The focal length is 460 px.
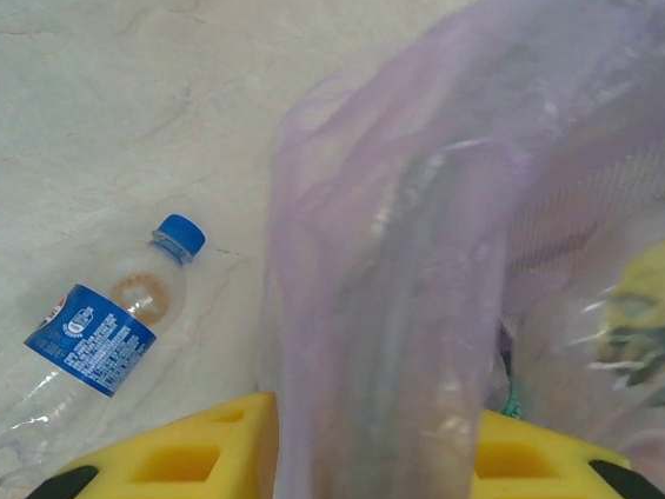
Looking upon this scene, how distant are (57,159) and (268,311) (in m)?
0.18

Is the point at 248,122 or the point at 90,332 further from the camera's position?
the point at 248,122

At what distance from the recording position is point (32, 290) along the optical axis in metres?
0.30

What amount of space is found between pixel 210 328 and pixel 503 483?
286 millimetres

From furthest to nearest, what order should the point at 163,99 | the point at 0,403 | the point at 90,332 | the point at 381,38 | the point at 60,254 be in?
the point at 381,38, the point at 163,99, the point at 60,254, the point at 0,403, the point at 90,332

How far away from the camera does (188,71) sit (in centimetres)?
37.2

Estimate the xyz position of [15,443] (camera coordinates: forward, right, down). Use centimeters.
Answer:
(27.4, -18.7, 11.5)

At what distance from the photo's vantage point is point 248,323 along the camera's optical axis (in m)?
0.33

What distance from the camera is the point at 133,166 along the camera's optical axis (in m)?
0.34

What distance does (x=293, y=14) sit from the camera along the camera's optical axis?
1.371ft

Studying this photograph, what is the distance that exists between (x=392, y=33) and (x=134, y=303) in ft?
1.11

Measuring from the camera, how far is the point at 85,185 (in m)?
0.33

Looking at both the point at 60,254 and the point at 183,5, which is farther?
the point at 183,5

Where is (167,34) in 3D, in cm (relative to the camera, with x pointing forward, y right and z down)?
(37.6, -13.6, -17.7)

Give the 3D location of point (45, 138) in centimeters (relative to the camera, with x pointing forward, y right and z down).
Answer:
(32.6, -20.4, -7.9)

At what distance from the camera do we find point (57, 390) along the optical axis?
0.29 m

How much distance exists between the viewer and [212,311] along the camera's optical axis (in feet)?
1.07

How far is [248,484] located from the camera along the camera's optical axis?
6.7 cm

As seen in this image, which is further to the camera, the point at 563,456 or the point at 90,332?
the point at 90,332

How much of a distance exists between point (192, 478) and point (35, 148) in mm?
330

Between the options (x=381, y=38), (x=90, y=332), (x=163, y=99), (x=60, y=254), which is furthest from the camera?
(x=381, y=38)

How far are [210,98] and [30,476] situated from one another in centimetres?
28.5

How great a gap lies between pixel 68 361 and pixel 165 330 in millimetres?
76
